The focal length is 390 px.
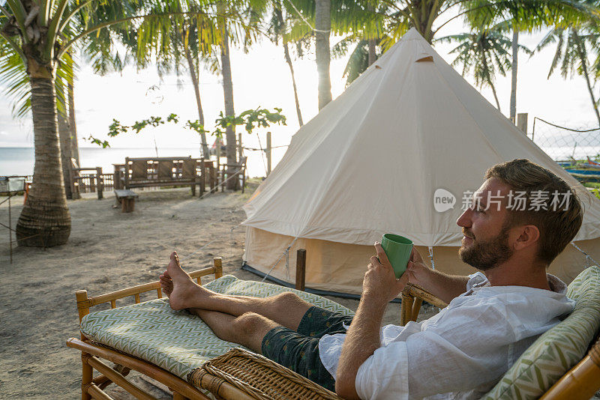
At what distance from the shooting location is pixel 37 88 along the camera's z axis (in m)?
5.36

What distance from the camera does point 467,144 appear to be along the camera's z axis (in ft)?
13.0

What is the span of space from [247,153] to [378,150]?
10.8 metres

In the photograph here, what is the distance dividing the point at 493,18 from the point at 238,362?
849 centimetres

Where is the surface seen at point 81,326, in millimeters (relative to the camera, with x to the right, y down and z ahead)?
(-1186, 690, 2121)

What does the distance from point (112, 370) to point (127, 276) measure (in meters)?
2.81

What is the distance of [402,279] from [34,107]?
5837 mm

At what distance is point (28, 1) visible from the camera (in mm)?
5141

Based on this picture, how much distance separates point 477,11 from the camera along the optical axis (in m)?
7.73

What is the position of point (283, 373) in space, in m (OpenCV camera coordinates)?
(-0.06, 0.60, 1.36)

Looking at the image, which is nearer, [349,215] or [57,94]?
[349,215]

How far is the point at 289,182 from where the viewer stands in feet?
14.3

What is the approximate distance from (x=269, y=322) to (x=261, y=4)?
581 centimetres

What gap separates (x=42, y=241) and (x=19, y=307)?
2.23 meters

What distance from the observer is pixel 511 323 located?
3.73ft

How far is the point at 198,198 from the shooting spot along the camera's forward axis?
10742mm

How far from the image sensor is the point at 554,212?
4.11 feet

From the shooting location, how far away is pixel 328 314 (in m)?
1.95

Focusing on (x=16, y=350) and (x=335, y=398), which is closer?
(x=335, y=398)

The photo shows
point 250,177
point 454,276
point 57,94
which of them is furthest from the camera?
point 250,177

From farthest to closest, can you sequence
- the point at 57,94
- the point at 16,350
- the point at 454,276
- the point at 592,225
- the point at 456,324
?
the point at 57,94, the point at 592,225, the point at 16,350, the point at 454,276, the point at 456,324

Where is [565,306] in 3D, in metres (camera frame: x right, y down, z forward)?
(0.85, 0.34, 1.25)

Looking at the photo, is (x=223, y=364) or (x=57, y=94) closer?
(x=223, y=364)
